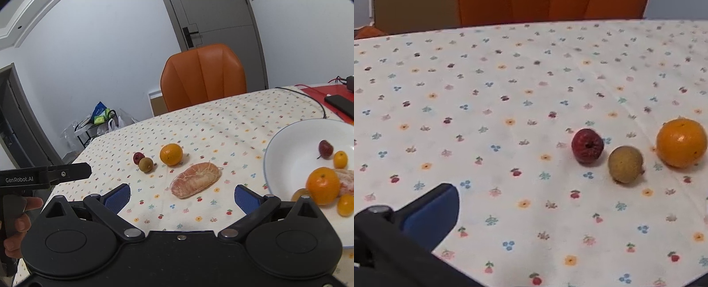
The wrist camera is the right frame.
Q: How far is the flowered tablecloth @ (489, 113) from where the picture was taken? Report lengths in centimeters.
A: ~32.6 cm
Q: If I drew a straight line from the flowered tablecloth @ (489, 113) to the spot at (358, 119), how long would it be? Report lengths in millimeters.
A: ~118 mm
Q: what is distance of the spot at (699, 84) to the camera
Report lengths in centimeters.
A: ~37.5 cm
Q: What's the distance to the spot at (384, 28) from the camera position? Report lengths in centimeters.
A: ~163.6 cm
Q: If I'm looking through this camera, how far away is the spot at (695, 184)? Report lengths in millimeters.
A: ~274 mm
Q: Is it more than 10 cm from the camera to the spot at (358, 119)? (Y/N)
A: Y
